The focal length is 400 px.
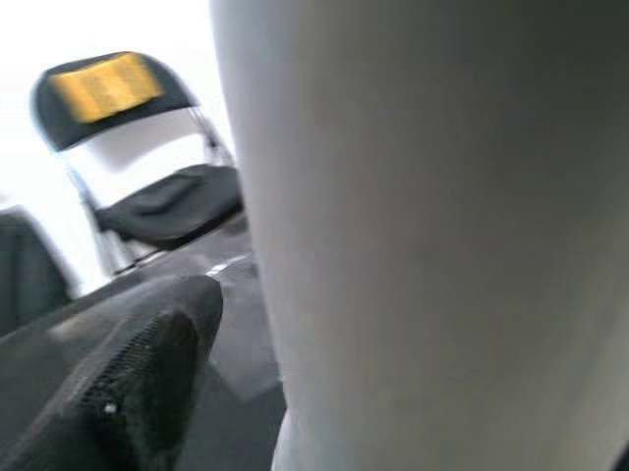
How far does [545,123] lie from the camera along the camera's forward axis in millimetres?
70

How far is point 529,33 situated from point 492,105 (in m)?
0.013

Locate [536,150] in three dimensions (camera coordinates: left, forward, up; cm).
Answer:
(-3.9, 7.1, 1.5)

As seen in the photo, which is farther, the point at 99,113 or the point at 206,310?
the point at 99,113

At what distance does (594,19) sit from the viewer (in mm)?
67

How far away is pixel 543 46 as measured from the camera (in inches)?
2.74

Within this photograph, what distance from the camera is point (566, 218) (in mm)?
71

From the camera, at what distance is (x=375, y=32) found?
0.092m

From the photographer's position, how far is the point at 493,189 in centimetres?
7.4

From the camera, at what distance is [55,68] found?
0.912m

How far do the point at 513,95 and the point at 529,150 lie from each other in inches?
0.41

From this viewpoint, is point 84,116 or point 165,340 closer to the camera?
point 165,340

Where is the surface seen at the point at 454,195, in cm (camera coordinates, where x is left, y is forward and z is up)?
(-2.7, 7.8, 0.7)

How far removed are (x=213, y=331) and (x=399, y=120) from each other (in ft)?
0.204

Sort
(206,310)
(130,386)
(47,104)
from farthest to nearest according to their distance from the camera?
1. (47,104)
2. (206,310)
3. (130,386)

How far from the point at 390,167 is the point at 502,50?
3.0cm

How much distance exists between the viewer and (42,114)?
859mm

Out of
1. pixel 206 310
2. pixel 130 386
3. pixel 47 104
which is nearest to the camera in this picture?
pixel 130 386

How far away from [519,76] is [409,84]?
0.073ft

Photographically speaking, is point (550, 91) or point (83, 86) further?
point (83, 86)

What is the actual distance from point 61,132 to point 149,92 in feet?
0.732

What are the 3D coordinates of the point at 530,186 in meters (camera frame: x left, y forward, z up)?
(-0.038, 0.072, 0.008)

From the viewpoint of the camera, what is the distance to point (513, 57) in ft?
0.235
